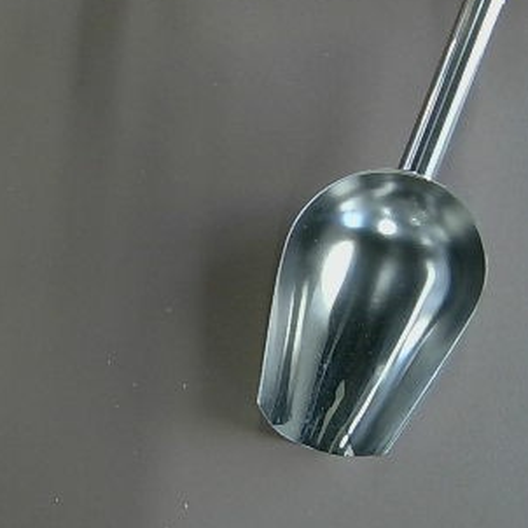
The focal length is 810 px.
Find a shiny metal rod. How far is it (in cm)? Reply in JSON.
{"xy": [453, 77], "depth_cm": 39.3}
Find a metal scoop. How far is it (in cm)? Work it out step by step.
Position in the image: (383, 264)
Endpoints: (339, 182), (485, 272)
Span in pixels = √((485 − 339)² + (272 − 182)²) = 172 px
Physical span ≈ 8.3 cm
Depth = focal length × physical span ÷ span in pixels = 810 × 8.3 ÷ 172 = 39.1 cm
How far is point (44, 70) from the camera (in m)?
0.464
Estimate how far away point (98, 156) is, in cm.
45.7
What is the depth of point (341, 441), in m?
0.417
